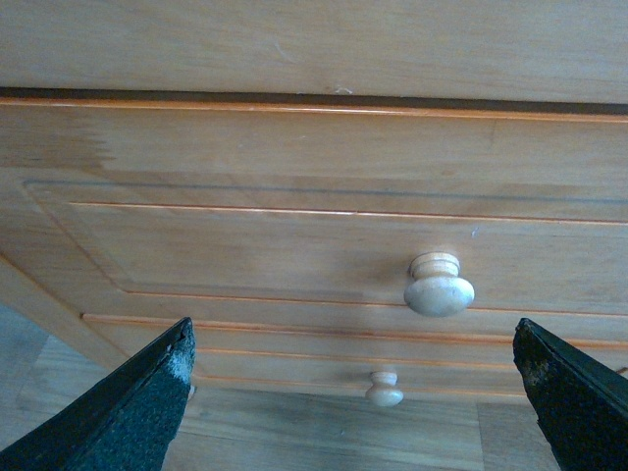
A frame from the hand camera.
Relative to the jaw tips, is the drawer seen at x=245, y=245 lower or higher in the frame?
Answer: Higher.
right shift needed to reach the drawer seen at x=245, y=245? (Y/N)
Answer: N.
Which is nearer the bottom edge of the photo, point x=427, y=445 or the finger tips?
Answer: Point x=427, y=445.
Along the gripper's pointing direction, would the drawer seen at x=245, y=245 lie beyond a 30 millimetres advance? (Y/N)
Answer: Y.
